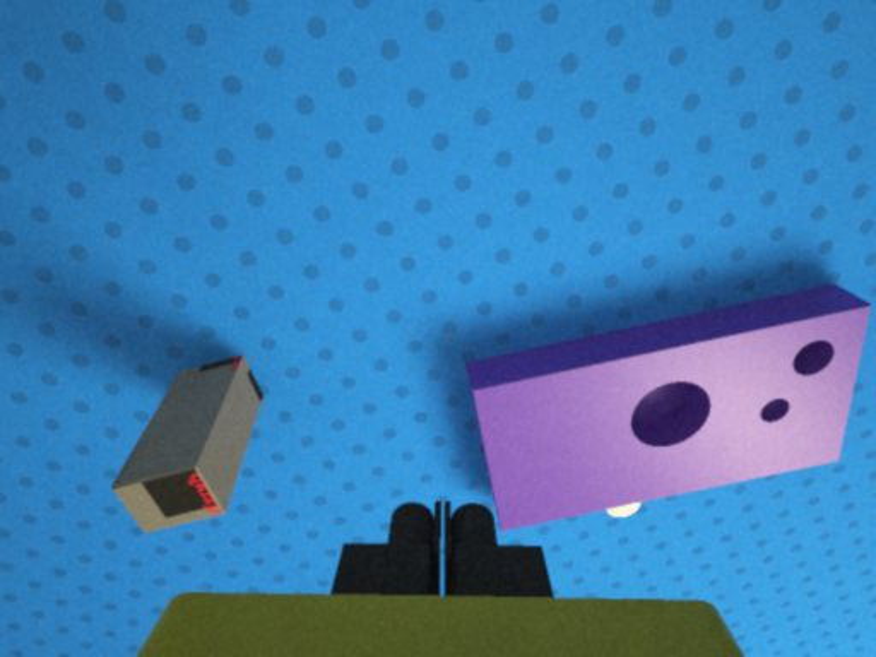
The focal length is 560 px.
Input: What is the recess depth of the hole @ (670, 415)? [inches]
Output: 0.9 inches
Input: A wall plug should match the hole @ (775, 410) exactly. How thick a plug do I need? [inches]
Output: 0.6 inches
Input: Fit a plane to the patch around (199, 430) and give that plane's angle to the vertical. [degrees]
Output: 0°
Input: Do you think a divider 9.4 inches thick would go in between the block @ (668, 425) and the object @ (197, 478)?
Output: nope
